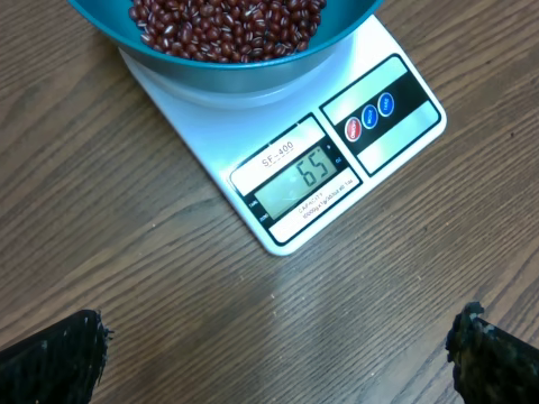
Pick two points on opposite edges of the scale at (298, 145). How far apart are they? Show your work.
Actual size ≈ 15.1 cm
Opposite edges: (198, 159), (379, 22)
Size in the image = √((379 − 198)² + (159 − 22)²) = 227 px
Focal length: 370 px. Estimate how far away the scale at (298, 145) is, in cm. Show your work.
Depth = focal length × actual size / size in the image = 370 × 15.1 / 227 = 24.6 cm
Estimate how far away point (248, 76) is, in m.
0.16
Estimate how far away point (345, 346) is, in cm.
23.1
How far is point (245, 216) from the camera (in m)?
0.22
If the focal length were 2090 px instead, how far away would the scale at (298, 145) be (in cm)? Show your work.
Depth = focal length × actual size / size in the image = 2090 × 15.1 / 227 = 139.0 cm
